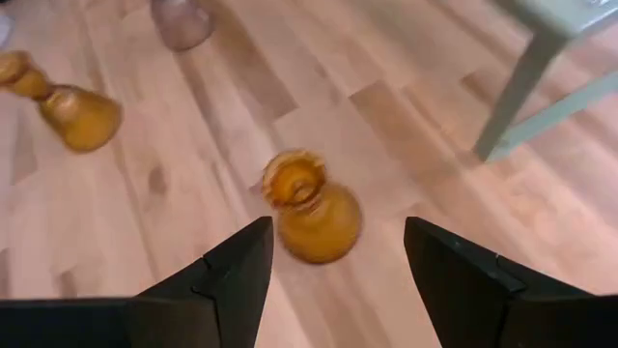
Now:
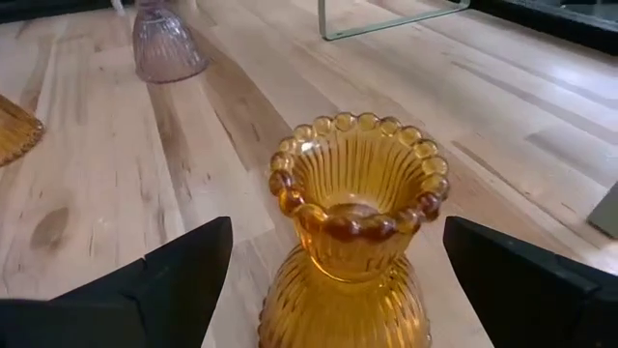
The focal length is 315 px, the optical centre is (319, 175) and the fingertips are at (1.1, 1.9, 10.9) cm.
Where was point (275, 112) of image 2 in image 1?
[273, 71]
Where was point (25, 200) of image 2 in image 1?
[133, 163]
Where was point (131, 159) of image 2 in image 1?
[186, 127]
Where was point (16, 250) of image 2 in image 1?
[142, 196]
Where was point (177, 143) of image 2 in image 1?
[210, 108]
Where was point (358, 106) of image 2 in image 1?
[333, 58]
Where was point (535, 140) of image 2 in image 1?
[466, 82]
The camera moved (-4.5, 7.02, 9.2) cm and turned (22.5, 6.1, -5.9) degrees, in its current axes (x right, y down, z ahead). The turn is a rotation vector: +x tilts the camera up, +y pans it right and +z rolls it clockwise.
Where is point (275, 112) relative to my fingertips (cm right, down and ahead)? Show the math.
In image 1: (273, 71)
Lens distortion: small
Without the rotation = (273, 71) rotated by (-22.5, -6.1, 5.9) degrees = (245, 192)
Shift in y = 192 − 112 = 80 px
Pixels from centre = 192 − 175 = 17 px
Depth = (focal length × move down − pixels from centre × move ahead) ÷ shift = (315 × 7.02 − 17 × 9.2) ÷ 80 = (2211.3 − 156.4) ÷ 80 = 2054.9 ÷ 80 = 25.7 cm
Right of the camera = (x − centre x) × depth ÷ focal length = (275 − 319) × 25.7 ÷ 315 = -3.6 cm
Down from the camera = (y − centre y) × depth ÷ focal length = (112 − 175) × 25.7 ÷ 315 = -5.1 cm
From the fingertips = (right, down, depth) − fingertips = (-3.6, -5.1, 25.7) − (1.1, 1.9, 10.9) = (-4.7, -7.0, 14.8) cm
Between the fingers? no
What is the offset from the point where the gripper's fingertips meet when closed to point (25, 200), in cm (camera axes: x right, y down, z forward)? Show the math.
In image 1: (133, 163)
Lens distortion: small
Without the rotation = (133, 163) rotated by (-22.5, -6.1, 5.9) degrees = (68, 271)
Shift in y = 271 − 200 = 71 px
Pixels from centre = 271 − 175 = 96 px
Depth = (focal length × move down − pixels from centre × move ahead) ÷ shift = (315 × 7.02 − 96 × 9.2) ÷ 71 = (2211.3 − 883.2) ÷ 71 = 1328.1 ÷ 71 = 18.7 cm
Right of the camera ≈ -17.7 cm
Down from the camera ≈ 1.5 cm
From the fingertips = (right, down, depth) − fingertips = (-17.7, 1.5, 18.7) − (1.1, 1.9, 10.9) = (-18.8, -0.4, 7.8) cm
Between the fingers? no
